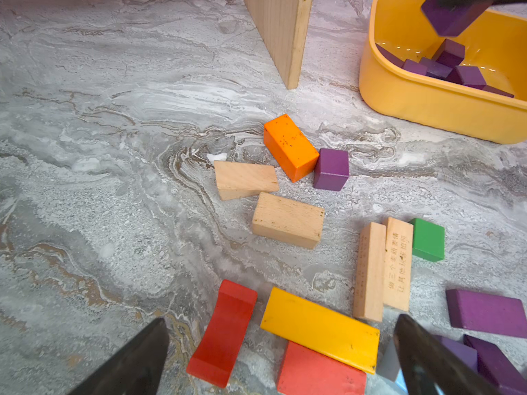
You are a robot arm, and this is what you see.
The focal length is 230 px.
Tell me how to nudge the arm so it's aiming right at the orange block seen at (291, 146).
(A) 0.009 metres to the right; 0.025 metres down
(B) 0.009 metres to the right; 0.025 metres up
B

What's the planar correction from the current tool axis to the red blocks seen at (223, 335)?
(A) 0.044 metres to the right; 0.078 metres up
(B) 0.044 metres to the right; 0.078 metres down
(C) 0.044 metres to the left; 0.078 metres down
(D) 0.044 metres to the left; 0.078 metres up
C

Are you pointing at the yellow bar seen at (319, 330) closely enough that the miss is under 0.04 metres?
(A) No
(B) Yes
A

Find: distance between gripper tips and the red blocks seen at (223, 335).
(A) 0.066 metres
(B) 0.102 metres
B

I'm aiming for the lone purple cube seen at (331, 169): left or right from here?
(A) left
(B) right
B

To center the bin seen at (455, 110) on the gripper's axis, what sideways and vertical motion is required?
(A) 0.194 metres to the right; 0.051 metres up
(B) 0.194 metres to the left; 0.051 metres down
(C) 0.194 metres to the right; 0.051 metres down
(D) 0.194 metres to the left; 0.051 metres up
A

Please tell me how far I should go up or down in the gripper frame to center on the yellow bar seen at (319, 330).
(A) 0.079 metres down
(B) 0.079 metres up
A

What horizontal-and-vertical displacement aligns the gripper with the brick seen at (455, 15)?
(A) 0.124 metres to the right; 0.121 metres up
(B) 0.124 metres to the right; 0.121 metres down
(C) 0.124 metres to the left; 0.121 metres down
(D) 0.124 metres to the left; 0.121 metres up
A

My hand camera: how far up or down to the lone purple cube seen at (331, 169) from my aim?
0.009 metres up.

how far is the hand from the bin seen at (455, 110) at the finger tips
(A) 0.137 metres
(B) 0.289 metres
B

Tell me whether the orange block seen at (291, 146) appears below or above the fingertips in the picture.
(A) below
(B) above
B

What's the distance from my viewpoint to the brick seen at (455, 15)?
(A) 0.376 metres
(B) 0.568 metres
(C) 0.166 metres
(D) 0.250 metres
C

